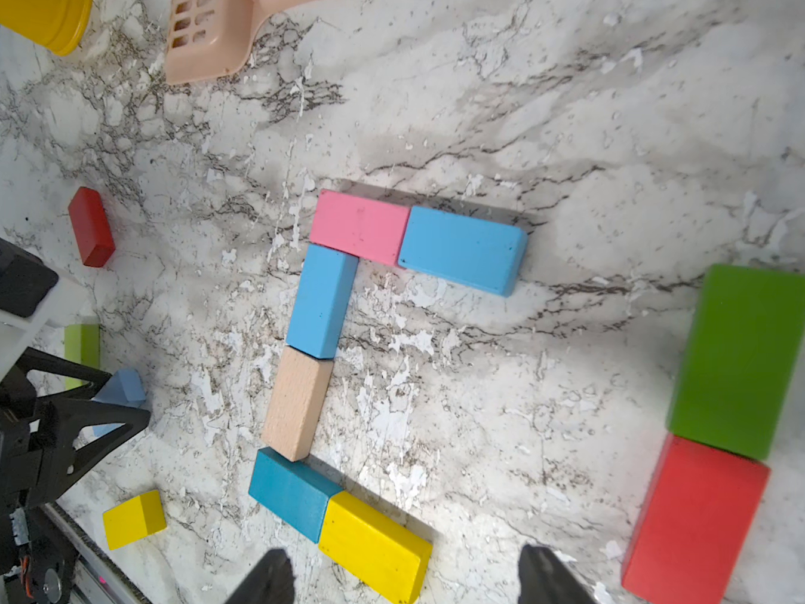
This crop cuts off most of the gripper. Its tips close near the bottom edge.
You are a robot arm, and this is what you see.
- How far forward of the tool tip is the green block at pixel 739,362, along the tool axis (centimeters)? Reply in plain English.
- The axial distance from the jaws to the green block at pixel 739,362 is 6 cm.
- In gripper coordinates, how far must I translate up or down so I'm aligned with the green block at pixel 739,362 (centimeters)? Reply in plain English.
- For the arm to point straight at the green block at pixel 739,362, its up/down shift in the end effector's frame is 2 cm up.
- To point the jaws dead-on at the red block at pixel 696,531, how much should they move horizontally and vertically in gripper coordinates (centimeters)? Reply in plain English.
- To center the red block at pixel 696,531 on the tool axis, the gripper moves 11 cm right and 3 cm down.
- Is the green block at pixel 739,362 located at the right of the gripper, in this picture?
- Yes.
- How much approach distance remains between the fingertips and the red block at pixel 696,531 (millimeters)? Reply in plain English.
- Projected onto the approach axis, the distance from the fingertips to the red block at pixel 696,531 comes to 41 mm.
